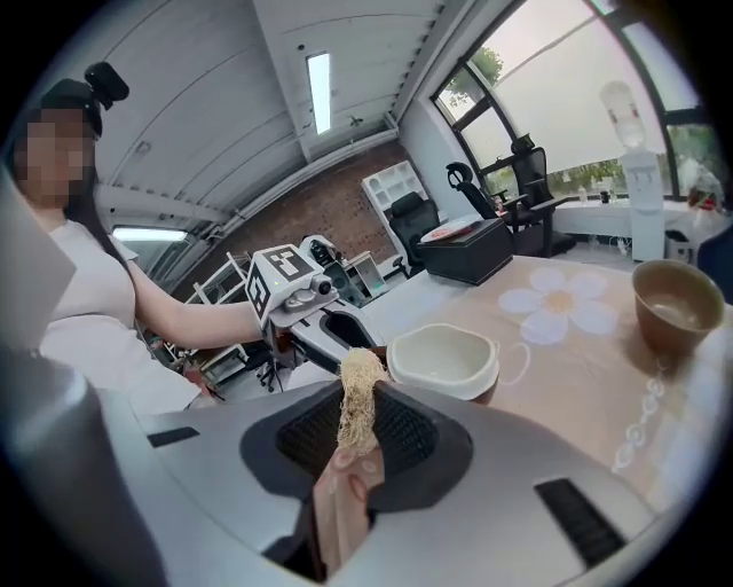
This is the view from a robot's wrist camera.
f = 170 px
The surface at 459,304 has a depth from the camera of 0.30 m.
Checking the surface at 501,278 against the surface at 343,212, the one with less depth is the surface at 501,278.
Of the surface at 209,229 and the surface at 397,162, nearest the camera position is the surface at 209,229.
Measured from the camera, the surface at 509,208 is 1.08 m away.
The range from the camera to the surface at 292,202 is 2.81 m.
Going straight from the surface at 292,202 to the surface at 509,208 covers 3.19 m.
